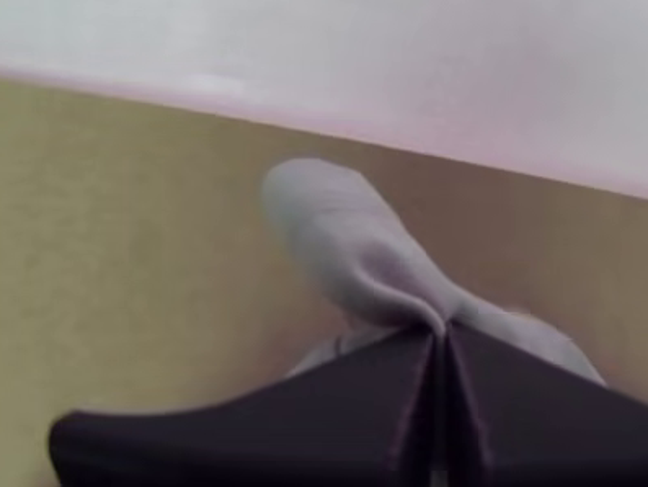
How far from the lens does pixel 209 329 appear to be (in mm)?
216

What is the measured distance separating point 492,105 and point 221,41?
14.0 cm

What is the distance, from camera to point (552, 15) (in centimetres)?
22.2

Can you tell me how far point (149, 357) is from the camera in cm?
20.4

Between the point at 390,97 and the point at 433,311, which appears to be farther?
the point at 390,97

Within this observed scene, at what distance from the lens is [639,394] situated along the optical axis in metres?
0.256

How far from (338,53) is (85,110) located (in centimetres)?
12.0

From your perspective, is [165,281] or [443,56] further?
[443,56]

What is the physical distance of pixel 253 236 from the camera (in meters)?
0.237

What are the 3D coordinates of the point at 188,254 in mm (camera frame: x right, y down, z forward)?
(-55, 5, 225)

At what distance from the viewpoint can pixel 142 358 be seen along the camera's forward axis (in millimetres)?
204

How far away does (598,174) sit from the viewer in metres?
0.319

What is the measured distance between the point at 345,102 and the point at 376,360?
20.8cm

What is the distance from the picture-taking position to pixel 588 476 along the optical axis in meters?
0.036

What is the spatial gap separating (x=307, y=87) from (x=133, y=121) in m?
0.085

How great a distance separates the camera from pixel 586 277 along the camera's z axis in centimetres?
28.0

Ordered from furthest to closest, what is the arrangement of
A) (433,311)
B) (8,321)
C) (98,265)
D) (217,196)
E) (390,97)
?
1. (390,97)
2. (217,196)
3. (98,265)
4. (8,321)
5. (433,311)

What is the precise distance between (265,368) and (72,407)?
0.077 metres

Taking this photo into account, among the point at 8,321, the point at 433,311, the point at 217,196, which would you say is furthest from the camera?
the point at 217,196

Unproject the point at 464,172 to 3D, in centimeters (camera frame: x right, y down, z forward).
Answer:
(7.2, -3.7, 28.5)

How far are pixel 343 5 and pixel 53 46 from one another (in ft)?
0.452

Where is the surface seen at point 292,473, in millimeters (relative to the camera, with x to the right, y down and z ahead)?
(-3, 18, 41)

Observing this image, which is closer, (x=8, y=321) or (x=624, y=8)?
(x=8, y=321)
